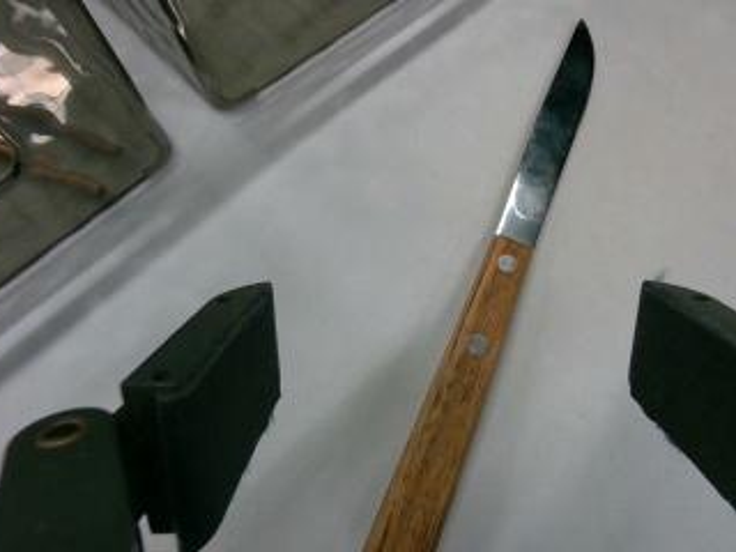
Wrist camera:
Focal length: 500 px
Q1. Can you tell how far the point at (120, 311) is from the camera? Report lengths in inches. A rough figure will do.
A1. 6 in

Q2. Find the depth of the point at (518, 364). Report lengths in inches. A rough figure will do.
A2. 6 in

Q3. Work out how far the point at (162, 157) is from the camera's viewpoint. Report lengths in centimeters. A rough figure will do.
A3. 17 cm

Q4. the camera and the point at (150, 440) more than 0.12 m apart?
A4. No

